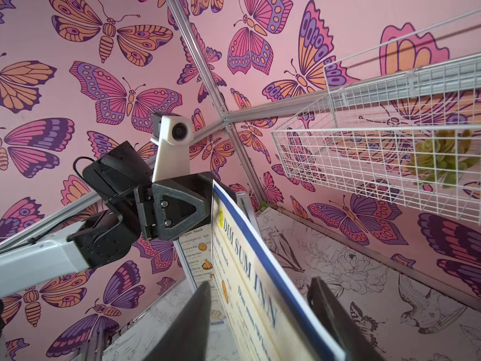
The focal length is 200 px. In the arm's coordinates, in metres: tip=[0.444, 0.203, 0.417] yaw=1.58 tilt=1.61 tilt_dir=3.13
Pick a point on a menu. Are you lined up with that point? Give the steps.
Menu: at (258, 287)
Spot straight below the gripper: below the image
Gap right in the image ≈ -0.007 m
Gap up in the image ≈ 0.014 m
Image right, in the arm's axes = (cos(yaw), sin(yaw)) = (cos(1.58), sin(1.58)) = (-0.009, 1.000)
Image up, in the arm's axes = (-sin(yaw), cos(yaw)) = (-1.000, -0.009)
Move = gap right × image right + gap up × image up = -0.007 × (-0.009, 1.000) + 0.014 × (-1.000, -0.009) = (-0.014, -0.007) m
New position = tip + move = (0.444, 0.203) + (-0.014, -0.007) = (0.430, 0.196) m
Distance to move = √((-0.014)² + (-0.007)²) = 0.016 m
Lined up (within 0.02 m)? 0.016 < 0.02, so yes
